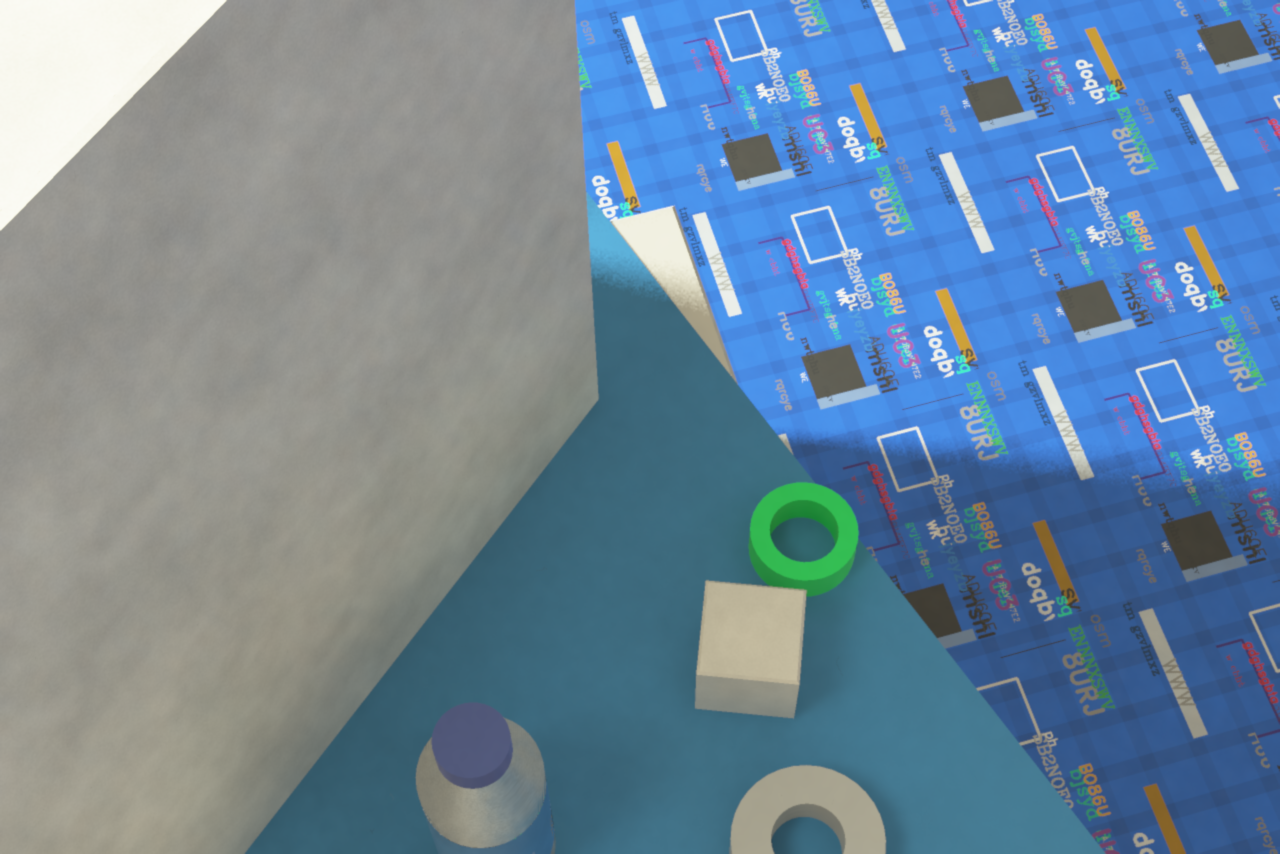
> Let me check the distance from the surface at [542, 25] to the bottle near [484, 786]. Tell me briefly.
0.285 metres
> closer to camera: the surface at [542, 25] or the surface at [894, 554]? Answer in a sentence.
The surface at [542, 25] sits closer.
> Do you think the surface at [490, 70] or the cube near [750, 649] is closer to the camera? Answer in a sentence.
The surface at [490, 70] sits closer.
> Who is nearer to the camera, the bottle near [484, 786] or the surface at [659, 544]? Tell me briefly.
Looks like the bottle near [484, 786].
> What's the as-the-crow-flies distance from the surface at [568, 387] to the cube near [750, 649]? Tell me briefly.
Around 0.155 metres, point to point.
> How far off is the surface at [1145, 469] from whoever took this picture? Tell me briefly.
Roughly 1.838 metres from the viewpoint.
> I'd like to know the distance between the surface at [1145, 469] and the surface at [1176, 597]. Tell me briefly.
Best guess: 0.128 metres.
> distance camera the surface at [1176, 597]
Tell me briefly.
Maybe 1.778 metres.
